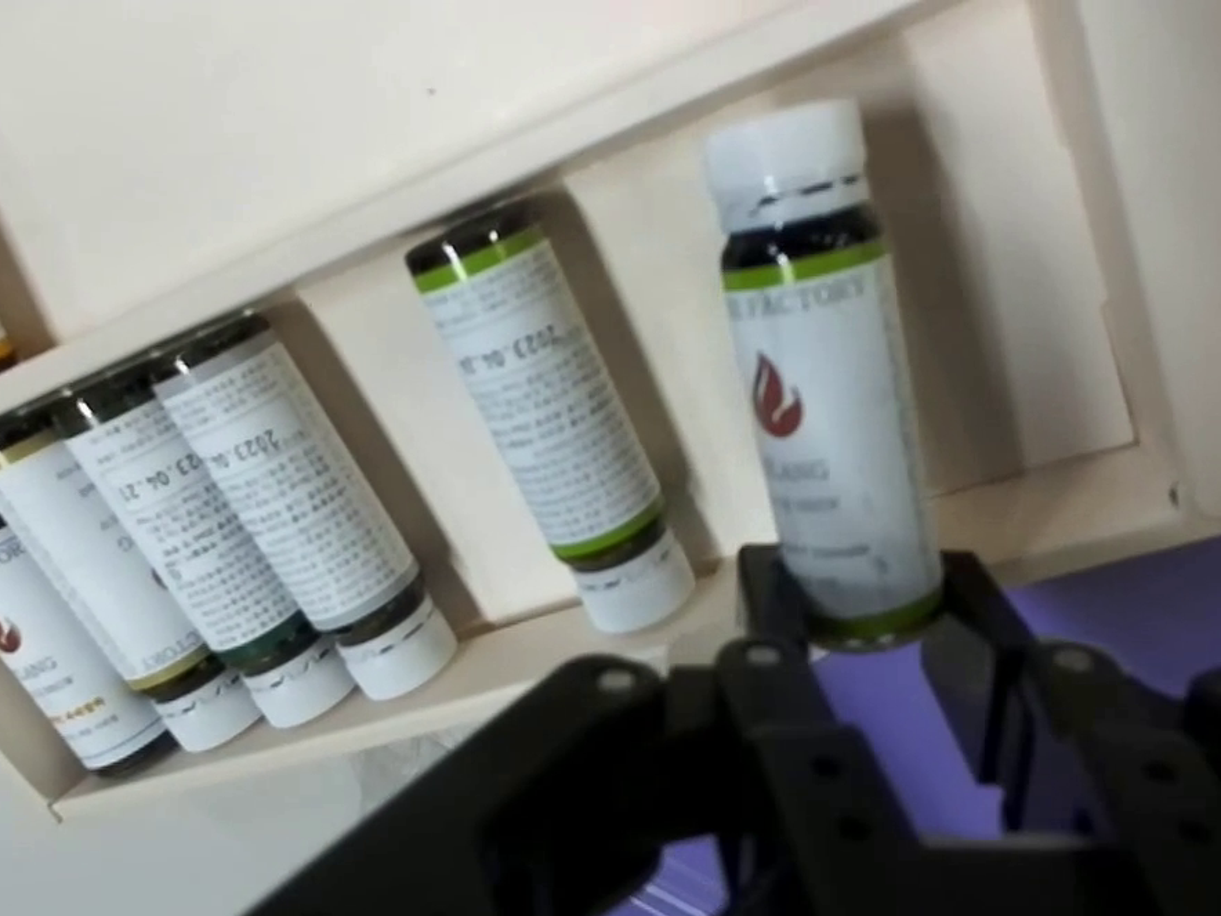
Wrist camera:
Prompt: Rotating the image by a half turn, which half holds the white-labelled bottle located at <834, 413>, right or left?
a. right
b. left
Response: b

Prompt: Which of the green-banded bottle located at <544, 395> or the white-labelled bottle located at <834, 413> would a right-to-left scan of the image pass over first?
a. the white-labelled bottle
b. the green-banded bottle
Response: a

